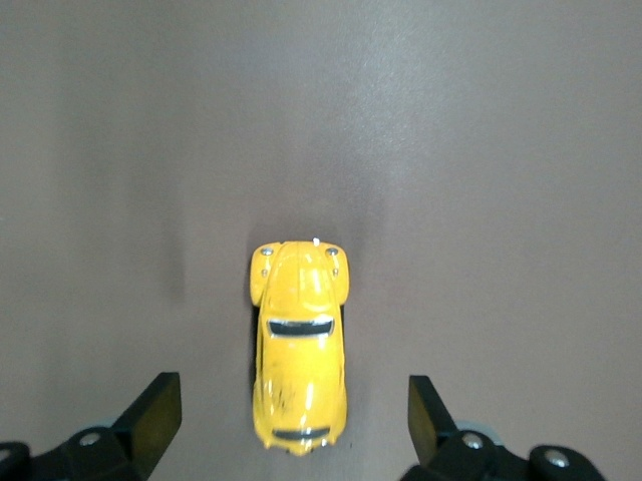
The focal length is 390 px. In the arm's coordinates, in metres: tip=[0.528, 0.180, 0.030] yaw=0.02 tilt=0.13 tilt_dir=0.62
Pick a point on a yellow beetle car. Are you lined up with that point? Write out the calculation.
Yellow beetle car: pixel (299, 278)
Where the gripper would land: (297, 379)
Error right in the picture ≈ 0.002 m
Error up in the picture ≈ 0.044 m
Picture right, in the arm's axes = (cos(yaw), sin(yaw)) = (cos(0.02), sin(0.02)) = (1.000, 0.020)
Picture up, in the arm's axes = (-sin(yaw), cos(yaw)) = (-0.020, 1.000)
Move = error right * picture right + error up * picture up = 0.002 * (1.000, 0.020) + 0.044 * (-0.020, 1.000) = (0.001, 0.044) m
Target = tip + move = (0.528, 0.180) + (0.001, 0.044) = (0.529, 0.224) m
Length of the move = sqrt(0.001^2 + 0.044^2) = 0.044 m
Lined up (within 0.02 m)? 0.044 >= 0.02, so no
